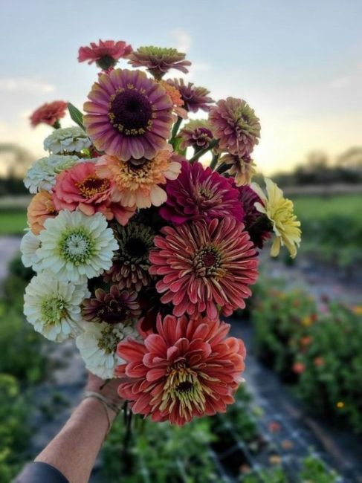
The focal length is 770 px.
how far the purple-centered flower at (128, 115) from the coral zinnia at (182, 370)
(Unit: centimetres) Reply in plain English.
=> The direct distance between the purple-centered flower at (128, 115) and the coral zinnia at (182, 370) works out to 22.1 centimetres.
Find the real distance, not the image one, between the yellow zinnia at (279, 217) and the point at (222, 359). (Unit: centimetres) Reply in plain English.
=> The segment joining the yellow zinnia at (279, 217) and the point at (222, 359) has a length of 14.8 centimetres.
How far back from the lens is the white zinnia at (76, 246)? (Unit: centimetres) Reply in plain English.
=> In camera coordinates, the white zinnia at (76, 246) has a depth of 66.3 centimetres.
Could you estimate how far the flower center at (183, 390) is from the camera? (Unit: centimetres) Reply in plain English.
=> Relative to the camera, the flower center at (183, 390) sits at a depth of 65.9 centimetres.
